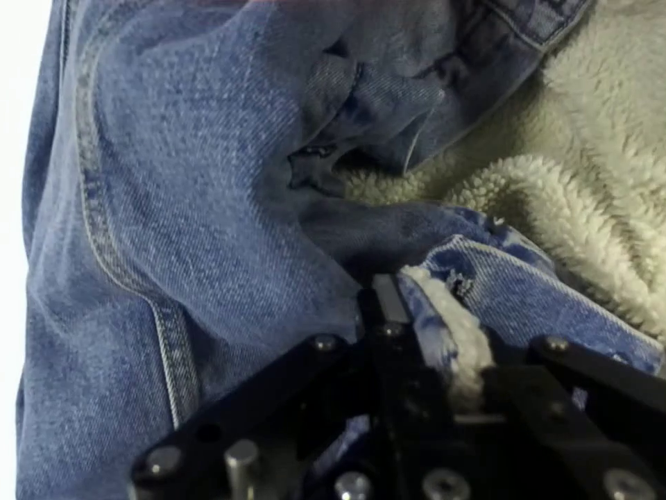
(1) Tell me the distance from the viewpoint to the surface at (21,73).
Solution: ~32.2 cm
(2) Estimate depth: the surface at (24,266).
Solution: ~31.7 cm
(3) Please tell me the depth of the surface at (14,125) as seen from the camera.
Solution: ~32.1 cm
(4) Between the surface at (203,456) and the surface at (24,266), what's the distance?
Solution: ~30.0 cm
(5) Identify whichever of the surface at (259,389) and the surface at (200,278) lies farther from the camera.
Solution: the surface at (200,278)
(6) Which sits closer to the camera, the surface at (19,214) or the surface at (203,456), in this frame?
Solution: the surface at (203,456)
